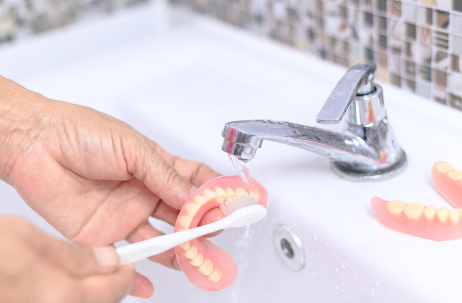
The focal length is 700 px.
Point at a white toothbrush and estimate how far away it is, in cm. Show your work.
Location: (166, 242)
Opposite edges: (120, 258), (263, 206)
Apparent size = sqrt((263 - 120)**2 + (258 - 206)**2) = 152 px
Real size ~ 9.4 cm
Distance = focal length * real size / apparent size = 700 * 9.4 / 152 = 43.3 cm
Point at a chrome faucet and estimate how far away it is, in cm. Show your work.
Location: (342, 147)
Opposite edges: (223, 135), (390, 130)
Apparent size = sqrt((390 - 223)**2 + (135 - 130)**2) = 167 px
Real size ~ 11.3 cm
Distance = focal length * real size / apparent size = 700 * 11.3 / 167 = 47.4 cm
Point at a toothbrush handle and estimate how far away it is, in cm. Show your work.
Location: (165, 242)
Opposite edges: (119, 256), (226, 222)
Apparent size = sqrt((226 - 119)**2 + (256 - 222)**2) = 112 px
Real size ~ 6.5 cm
Distance = focal length * real size / apparent size = 700 * 6.5 / 112 = 40.6 cm
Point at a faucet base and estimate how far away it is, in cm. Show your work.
Location: (373, 174)
Opposite edges: (334, 172), (405, 166)
Apparent size = sqrt((405 - 334)**2 + (172 - 166)**2) = 71 px
Real size ~ 5.1 cm
Distance = focal length * real size / apparent size = 700 * 5.1 / 71 = 50.3 cm
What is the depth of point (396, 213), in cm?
44.7
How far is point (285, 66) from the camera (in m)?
0.66
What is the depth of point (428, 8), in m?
0.51
